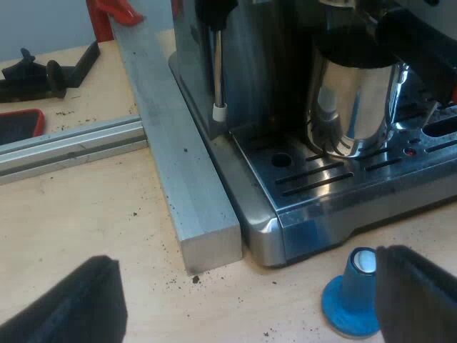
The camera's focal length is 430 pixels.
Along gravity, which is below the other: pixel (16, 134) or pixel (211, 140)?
pixel (16, 134)
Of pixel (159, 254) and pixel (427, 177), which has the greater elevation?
pixel (427, 177)
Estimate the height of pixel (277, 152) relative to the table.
around 5.5 cm
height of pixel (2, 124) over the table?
around 1.6 cm
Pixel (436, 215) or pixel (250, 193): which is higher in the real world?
pixel (250, 193)
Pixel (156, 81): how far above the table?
around 4.9 cm
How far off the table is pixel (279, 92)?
around 8.6 cm
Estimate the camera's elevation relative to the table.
around 32.7 cm
